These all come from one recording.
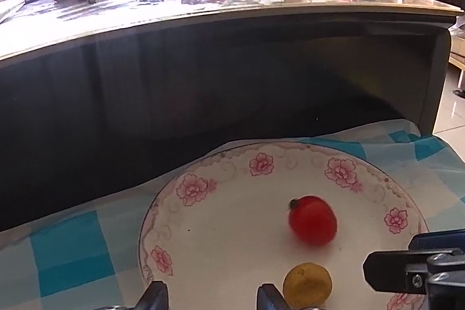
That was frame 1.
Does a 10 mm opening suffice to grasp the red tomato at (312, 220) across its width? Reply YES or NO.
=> NO
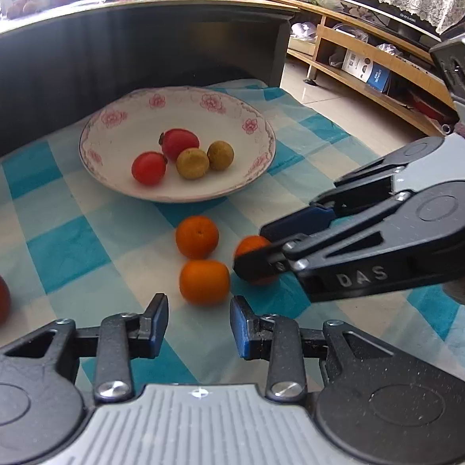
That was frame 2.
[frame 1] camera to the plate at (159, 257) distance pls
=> 223 mm
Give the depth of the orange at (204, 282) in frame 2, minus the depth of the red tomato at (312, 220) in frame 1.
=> -54 mm
